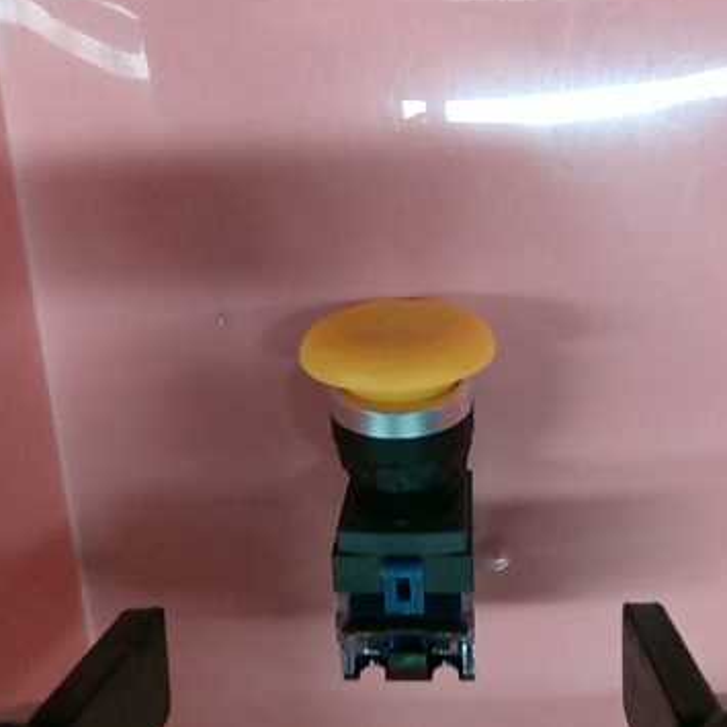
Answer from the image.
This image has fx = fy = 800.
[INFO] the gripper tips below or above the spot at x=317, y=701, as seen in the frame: above
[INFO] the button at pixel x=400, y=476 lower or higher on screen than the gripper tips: higher
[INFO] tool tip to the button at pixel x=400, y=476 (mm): 32
